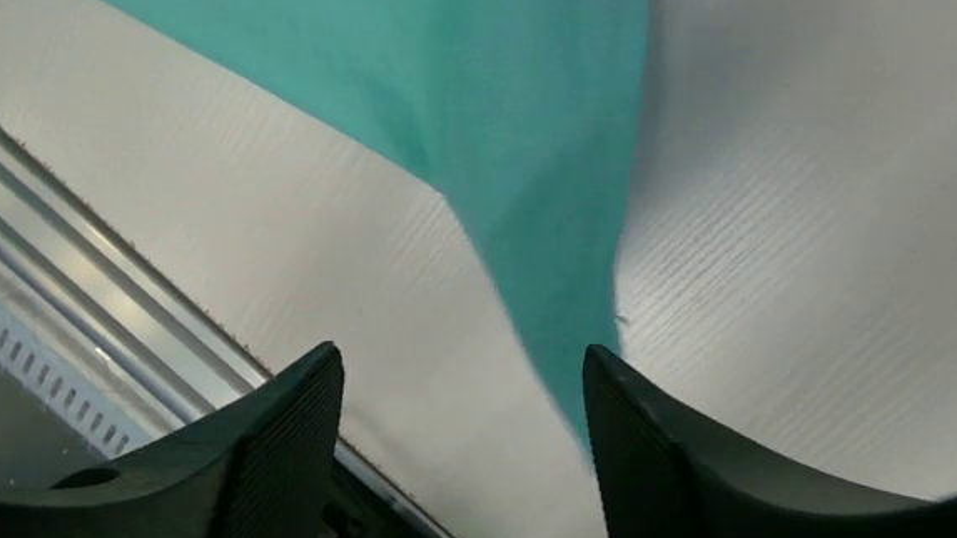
Distance from the jaw tips to the teal cloth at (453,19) along the approach axis?
[a] 170 millimetres
[b] 73 millimetres
[c] 259 millimetres
[d] 112 millimetres
[a] 170 millimetres
what sideways move puts the gripper in line with the teal cloth? No need to be exact.
6 millimetres to the left
